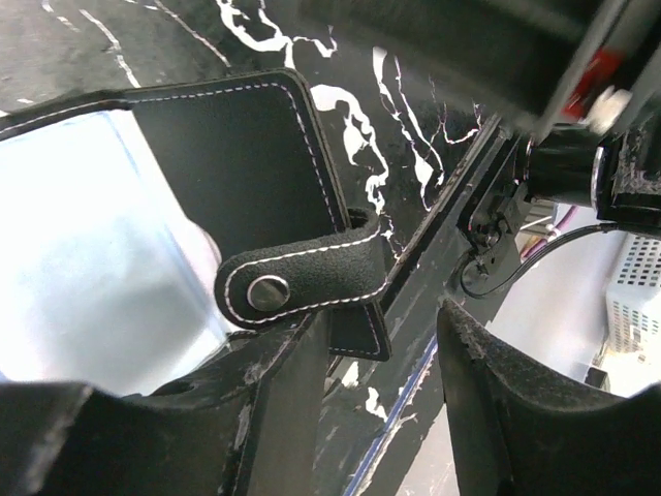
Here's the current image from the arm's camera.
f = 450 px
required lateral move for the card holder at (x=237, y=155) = left
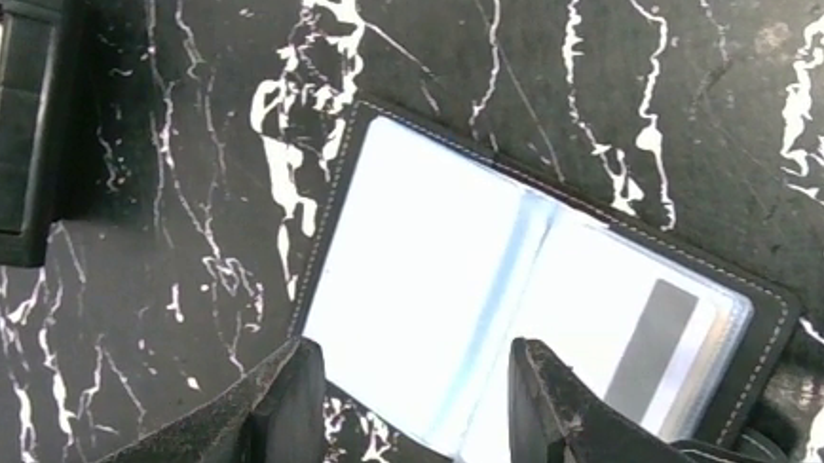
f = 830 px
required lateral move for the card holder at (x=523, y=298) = right
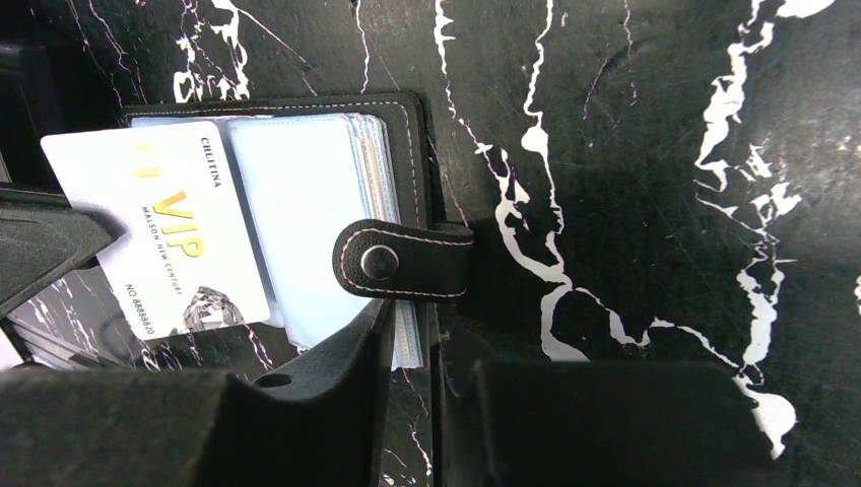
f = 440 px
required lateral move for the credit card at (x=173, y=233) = left
